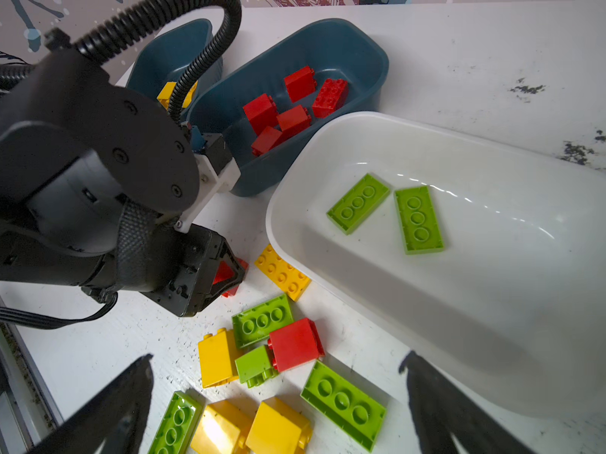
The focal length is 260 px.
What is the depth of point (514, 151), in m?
0.195
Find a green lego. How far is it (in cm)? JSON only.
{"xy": [330, 393], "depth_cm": 21.6}
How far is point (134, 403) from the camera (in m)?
0.081
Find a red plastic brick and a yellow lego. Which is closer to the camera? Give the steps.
Red plastic brick: pixel (295, 344), depth ≈ 22.3 cm
Yellow lego: pixel (280, 271), depth ≈ 27.7 cm
Comparison: 22.3 < 27.7
Closer to the camera: red plastic brick
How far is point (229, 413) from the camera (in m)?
0.230
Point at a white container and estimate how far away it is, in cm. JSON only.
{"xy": [520, 308], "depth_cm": 20.6}
